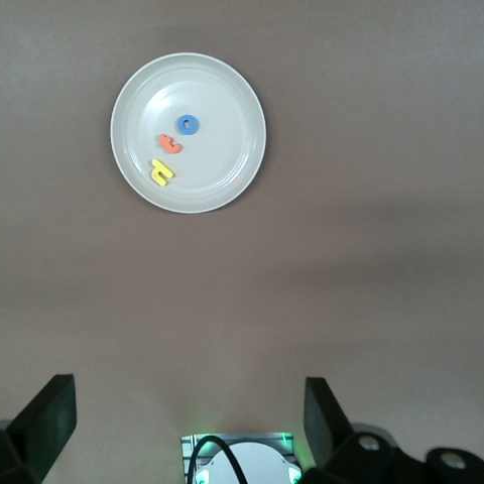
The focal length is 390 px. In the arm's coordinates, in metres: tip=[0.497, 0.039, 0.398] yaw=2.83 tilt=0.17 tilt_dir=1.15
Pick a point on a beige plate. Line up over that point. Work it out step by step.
Beige plate: pixel (217, 193)
Spot straight below the gripper: (213, 207)
Offset right in the image ≈ 0.005 m
Offset up in the image ≈ 0.018 m
Image right, in the arm's axes = (cos(yaw), sin(yaw)) = (cos(2.83), sin(2.83)) = (-0.952, 0.307)
Image up, in the arm's axes = (-sin(yaw), cos(yaw)) = (-0.307, -0.952)
Move = offset right × image right + offset up × image up = 0.005 × (-0.952, 0.307) + 0.018 × (-0.307, -0.952) = (-0.010, -0.016) m
New position = tip + move = (0.497, 0.039) + (-0.010, -0.016) = (0.487, 0.023) m
Length of the move = √((-0.010)² + (-0.016)²) = 0.019 m
Lined up before the move (within 0.02 m)? 0.019 < 0.02, so yes
